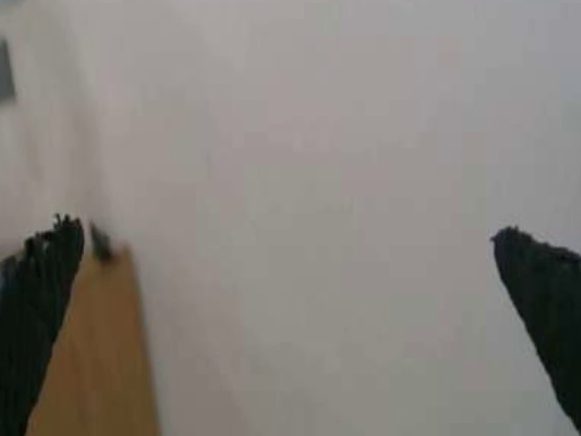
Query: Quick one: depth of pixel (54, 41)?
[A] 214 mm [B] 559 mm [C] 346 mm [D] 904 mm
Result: D
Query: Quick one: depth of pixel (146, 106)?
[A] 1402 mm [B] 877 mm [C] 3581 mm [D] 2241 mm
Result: B
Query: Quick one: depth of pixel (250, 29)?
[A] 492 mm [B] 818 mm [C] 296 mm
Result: B
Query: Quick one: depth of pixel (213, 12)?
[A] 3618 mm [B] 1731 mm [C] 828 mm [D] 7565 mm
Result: C
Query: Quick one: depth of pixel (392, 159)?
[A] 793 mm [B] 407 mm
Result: A
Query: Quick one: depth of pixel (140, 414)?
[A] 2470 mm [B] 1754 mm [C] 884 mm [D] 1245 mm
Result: C
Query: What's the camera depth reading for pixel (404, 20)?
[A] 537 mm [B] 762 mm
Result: B
